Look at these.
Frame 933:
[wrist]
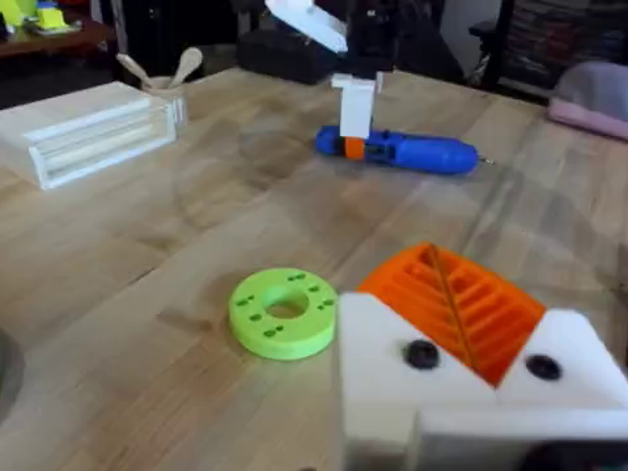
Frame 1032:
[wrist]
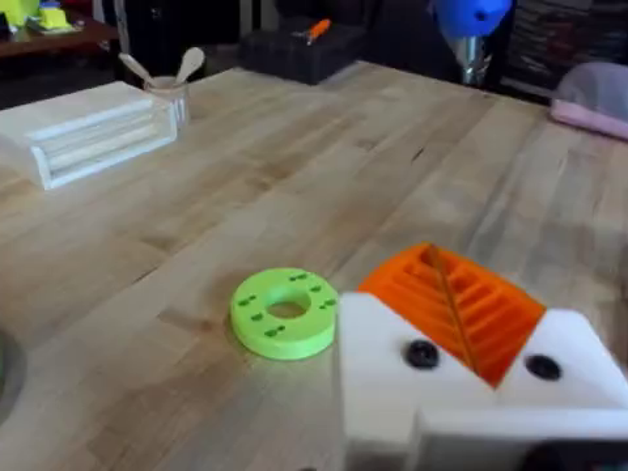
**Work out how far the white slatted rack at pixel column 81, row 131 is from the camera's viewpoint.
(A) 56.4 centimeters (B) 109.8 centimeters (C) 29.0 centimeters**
A

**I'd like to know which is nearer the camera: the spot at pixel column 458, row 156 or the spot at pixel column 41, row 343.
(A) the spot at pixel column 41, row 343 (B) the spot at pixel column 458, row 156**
A

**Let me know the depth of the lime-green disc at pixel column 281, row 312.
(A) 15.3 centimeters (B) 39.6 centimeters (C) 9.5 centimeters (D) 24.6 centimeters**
B

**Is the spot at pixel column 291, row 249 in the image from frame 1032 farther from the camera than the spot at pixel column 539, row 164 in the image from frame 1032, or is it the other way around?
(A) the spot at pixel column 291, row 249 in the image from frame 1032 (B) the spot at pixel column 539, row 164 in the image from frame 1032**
B

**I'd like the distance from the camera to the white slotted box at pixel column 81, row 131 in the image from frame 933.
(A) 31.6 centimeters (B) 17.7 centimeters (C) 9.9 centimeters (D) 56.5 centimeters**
D

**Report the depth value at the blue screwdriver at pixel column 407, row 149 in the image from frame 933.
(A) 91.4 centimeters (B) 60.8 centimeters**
B

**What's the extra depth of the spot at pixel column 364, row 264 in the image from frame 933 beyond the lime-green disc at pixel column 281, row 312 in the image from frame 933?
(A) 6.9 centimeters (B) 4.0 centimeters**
A

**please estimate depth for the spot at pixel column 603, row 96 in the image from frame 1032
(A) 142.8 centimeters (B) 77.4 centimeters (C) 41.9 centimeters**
B

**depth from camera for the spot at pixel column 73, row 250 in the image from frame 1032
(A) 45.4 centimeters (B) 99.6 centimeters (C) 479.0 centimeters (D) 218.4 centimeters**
A

